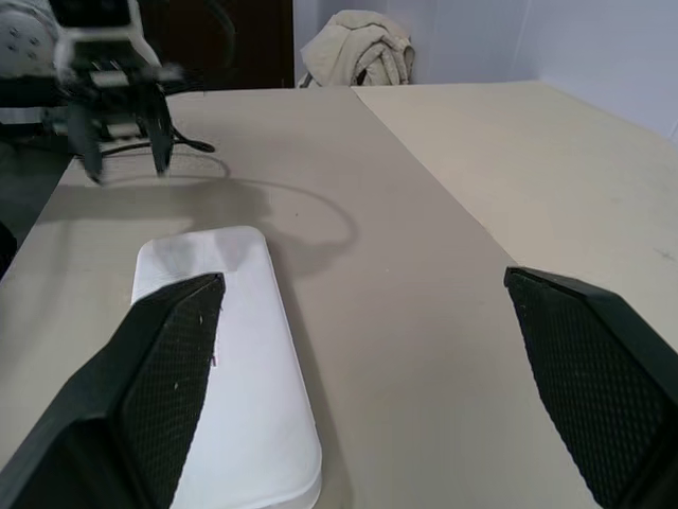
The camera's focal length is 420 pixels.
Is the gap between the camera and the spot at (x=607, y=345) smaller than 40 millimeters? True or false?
false
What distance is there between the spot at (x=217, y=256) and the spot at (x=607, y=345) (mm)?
254 millimeters
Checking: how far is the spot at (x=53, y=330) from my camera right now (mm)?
253 millimeters
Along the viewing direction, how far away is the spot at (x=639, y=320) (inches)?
2.7 inches
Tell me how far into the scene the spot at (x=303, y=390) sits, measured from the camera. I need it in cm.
22.1 centimeters
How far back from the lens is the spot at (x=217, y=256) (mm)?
288 millimeters
